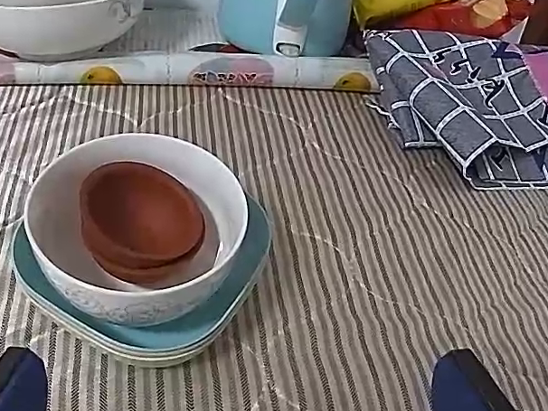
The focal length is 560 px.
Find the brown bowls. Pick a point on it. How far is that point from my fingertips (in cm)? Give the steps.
Where the fingertips would meet: at (238, 350), depth ~ 13.1 cm
Brown bowls: at (140, 210), depth ~ 32.0 cm
Forward = object depth - fingertip depth = 32.0 - 13.1 = 18.9 cm
Right of the fingertips ~ -5.7 cm
Down from the fingertips ~ -3.2 cm
Straight-line distance = sqrt(forward**2 + right**2 + down**2) = sqrt(18.9**2 + (-5.7)**2 + (-3.2)**2) = 20.0 cm
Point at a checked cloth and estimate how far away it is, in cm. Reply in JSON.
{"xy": [502, 107], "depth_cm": 50.8}
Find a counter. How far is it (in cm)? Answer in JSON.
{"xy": [339, 301], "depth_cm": 36.2}
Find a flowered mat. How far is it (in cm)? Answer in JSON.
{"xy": [104, 74], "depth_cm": 49.7}
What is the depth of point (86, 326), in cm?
27.9
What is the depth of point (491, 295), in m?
0.38
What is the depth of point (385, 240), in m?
0.41
